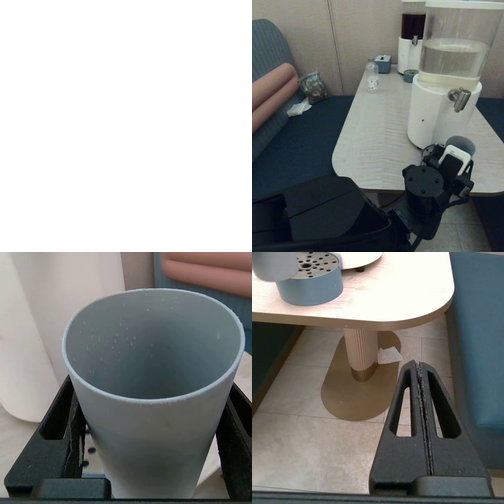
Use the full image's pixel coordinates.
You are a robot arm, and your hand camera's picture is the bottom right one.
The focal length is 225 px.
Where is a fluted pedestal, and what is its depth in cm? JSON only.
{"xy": [361, 354], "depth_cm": 111.0}
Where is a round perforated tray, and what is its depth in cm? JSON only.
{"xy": [313, 278], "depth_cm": 36.7}
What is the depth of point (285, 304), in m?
0.398
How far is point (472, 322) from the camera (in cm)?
87.0
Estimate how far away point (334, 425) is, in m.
1.067
